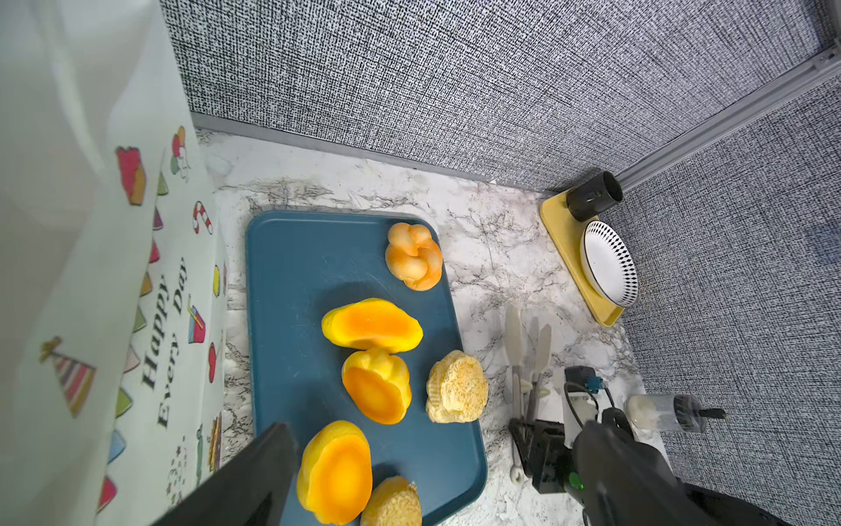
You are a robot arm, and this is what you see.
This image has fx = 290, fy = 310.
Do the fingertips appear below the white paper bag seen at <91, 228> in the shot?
Yes.
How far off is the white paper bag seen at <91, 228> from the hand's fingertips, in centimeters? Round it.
12 cm.
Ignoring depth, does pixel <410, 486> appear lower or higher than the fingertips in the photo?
Lower.
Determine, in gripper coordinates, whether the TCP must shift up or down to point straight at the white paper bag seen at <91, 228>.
Up.
